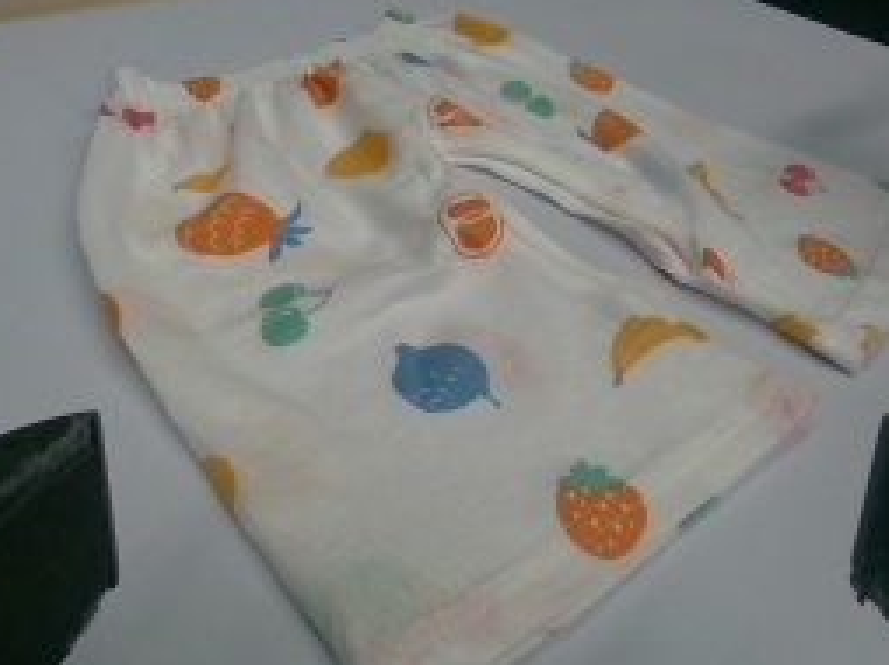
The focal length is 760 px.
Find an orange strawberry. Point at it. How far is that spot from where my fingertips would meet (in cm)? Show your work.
Where the fingertips would meet: pixel (481, 439), depth ≈ 11.4 cm
Orange strawberry: pixel (600, 502), depth ≈ 19.5 cm
Forward = object depth - fingertip depth = 19.5 - 11.4 = 8.1 cm
Right of the fingertips ≈ 3.7 cm
Down from the fingertips ≈ 2.2 cm
Distance = √(forward² + right² + down²) = √(8.1² + 3.7² + 2.2²) = 9.2 cm
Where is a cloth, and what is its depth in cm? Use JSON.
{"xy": [463, 421], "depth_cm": 21.0}
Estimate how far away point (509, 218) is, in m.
0.271
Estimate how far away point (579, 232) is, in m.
0.290
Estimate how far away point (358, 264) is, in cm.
25.4
